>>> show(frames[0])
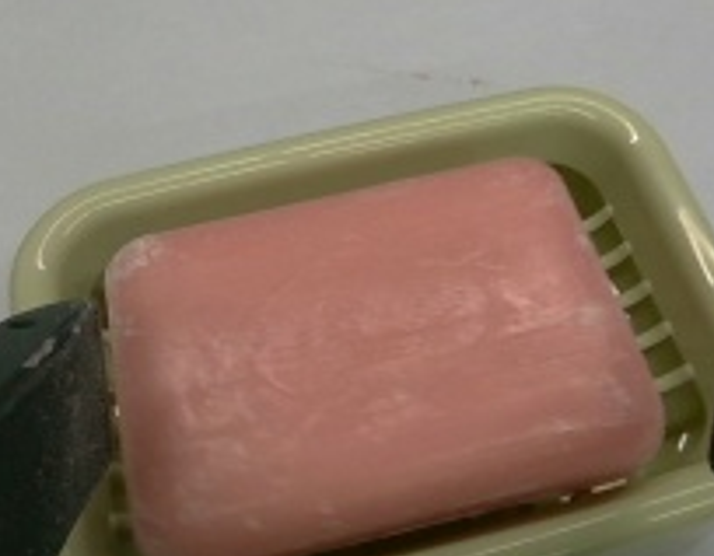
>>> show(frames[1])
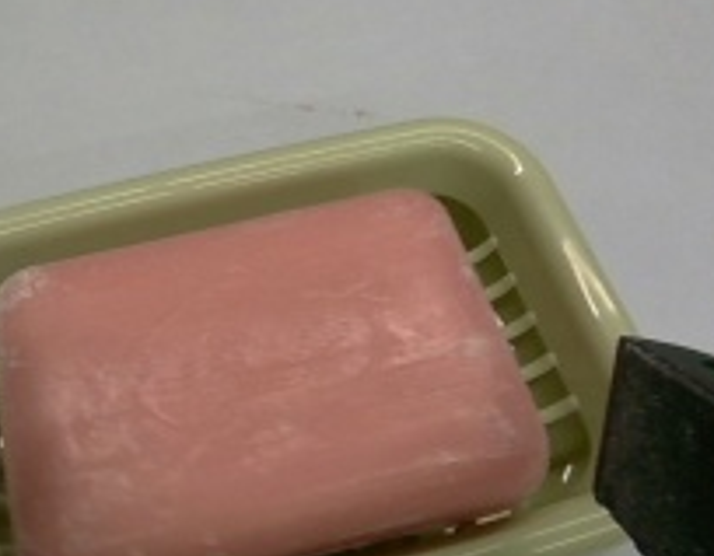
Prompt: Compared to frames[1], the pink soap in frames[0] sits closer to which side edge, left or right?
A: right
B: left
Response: A

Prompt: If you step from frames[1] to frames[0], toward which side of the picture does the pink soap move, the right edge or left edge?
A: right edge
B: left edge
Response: A

